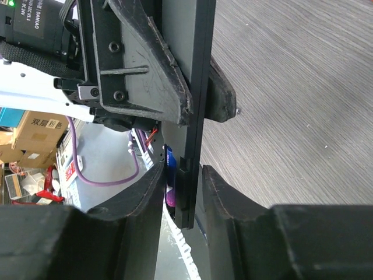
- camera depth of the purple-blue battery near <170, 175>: 0.137 meters.
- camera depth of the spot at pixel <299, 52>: 0.314 meters.
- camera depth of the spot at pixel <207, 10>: 0.086 meters.
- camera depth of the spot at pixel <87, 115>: 0.384 meters.
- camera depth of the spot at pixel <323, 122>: 0.284 meters.
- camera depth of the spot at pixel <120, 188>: 0.571 meters.
